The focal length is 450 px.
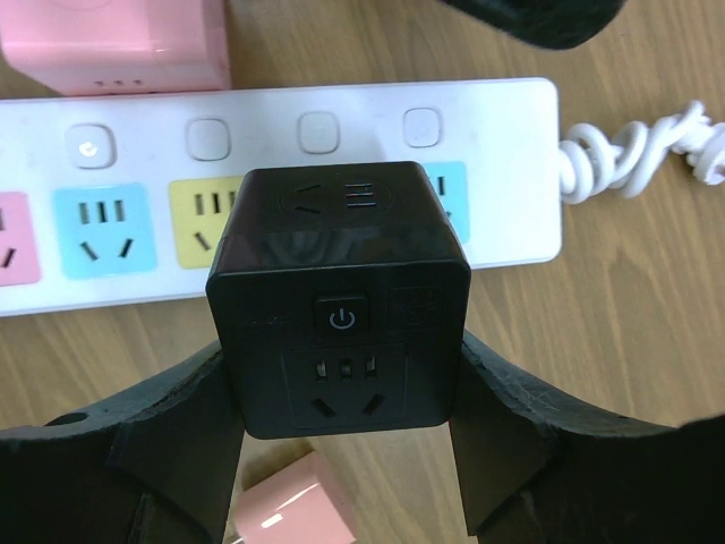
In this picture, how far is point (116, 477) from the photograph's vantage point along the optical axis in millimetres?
66

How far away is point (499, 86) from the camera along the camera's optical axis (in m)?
0.18

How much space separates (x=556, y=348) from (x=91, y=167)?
0.23m

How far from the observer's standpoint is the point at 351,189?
12.6 centimetres

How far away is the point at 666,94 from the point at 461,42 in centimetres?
11.2

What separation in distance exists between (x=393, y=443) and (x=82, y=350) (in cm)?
15.4

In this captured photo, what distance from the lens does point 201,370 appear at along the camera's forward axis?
0.10 m

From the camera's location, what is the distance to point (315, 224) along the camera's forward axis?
4.36 inches

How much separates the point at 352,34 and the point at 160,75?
0.299 feet

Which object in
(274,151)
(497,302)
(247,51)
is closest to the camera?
(274,151)

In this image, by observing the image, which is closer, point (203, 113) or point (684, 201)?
point (203, 113)

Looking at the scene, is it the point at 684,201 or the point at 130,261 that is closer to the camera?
the point at 130,261

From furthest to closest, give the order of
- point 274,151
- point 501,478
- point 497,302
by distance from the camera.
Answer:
point 497,302 → point 274,151 → point 501,478

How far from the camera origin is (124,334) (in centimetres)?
20.3

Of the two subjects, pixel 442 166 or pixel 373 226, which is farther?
pixel 442 166

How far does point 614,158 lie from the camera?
0.660 feet

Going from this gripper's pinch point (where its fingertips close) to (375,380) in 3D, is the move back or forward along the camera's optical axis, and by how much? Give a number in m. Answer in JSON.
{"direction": "back", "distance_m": 0.031}

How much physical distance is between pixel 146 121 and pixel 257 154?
42 millimetres

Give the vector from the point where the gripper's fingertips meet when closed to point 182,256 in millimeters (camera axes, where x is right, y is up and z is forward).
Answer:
(-66, 26, 25)

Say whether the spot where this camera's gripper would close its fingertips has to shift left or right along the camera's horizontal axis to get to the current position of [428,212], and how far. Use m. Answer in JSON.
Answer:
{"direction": "right", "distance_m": 0.022}

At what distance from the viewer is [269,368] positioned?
11.2cm

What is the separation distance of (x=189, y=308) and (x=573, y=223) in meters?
0.19

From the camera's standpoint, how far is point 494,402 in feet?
0.28

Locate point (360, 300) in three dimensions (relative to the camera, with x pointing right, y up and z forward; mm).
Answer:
(-1, -6, 101)

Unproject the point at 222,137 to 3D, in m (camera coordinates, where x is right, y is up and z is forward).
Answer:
(-0.054, 0.053, 0.170)

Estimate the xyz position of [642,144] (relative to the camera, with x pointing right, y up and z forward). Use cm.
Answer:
(12.2, 5.7, 19.5)

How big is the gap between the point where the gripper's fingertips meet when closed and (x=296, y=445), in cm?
10.1
